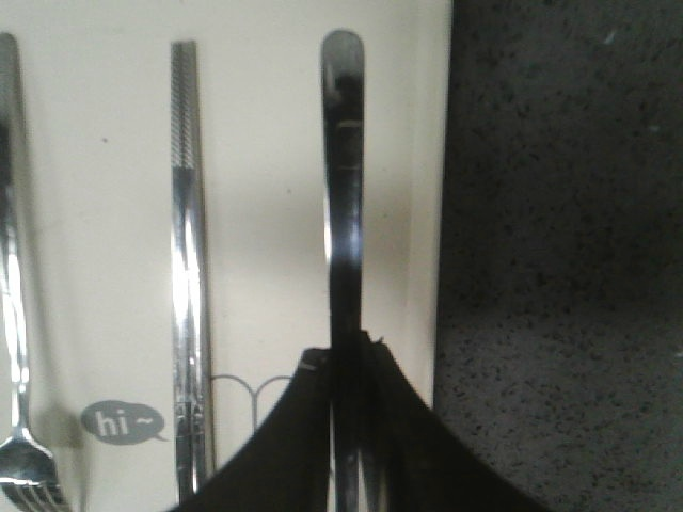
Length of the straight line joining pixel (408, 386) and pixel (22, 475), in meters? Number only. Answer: 0.165
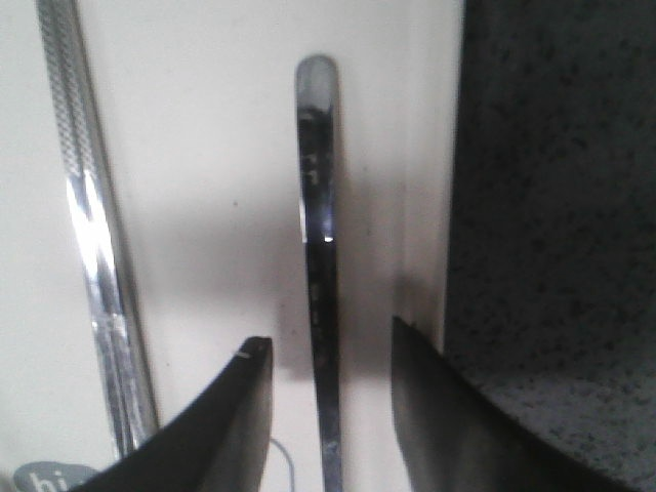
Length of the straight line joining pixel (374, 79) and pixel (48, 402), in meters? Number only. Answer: 0.127
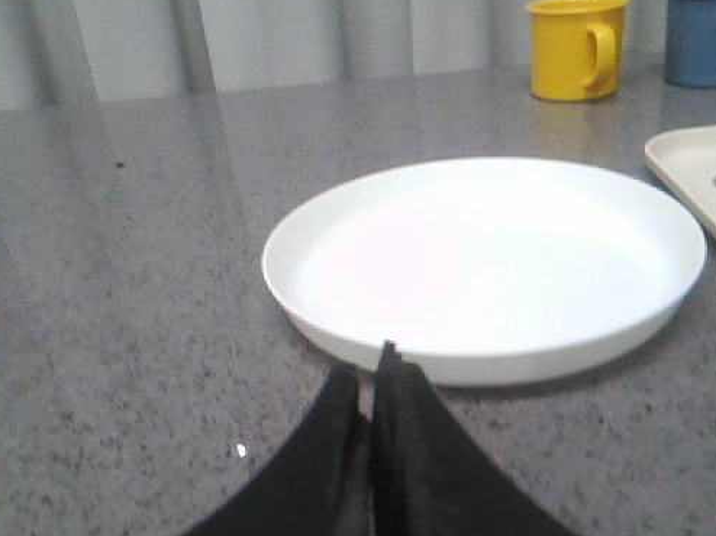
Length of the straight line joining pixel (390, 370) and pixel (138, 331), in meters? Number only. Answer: 0.217
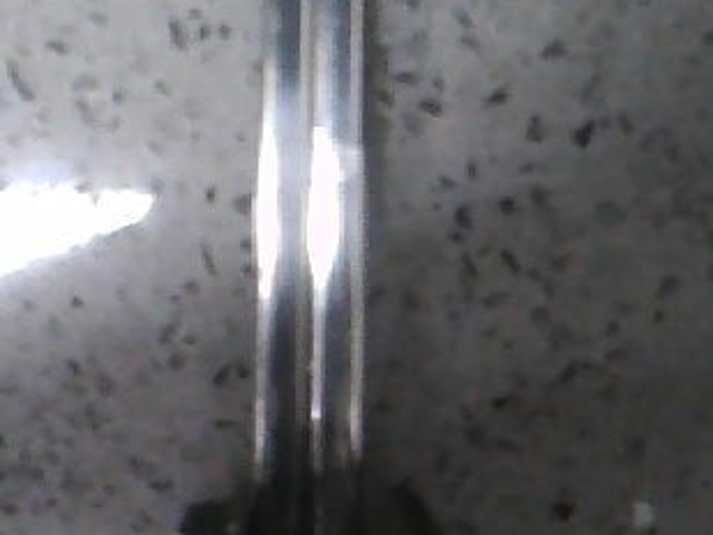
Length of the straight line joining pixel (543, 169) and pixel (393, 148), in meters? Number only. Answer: 0.015
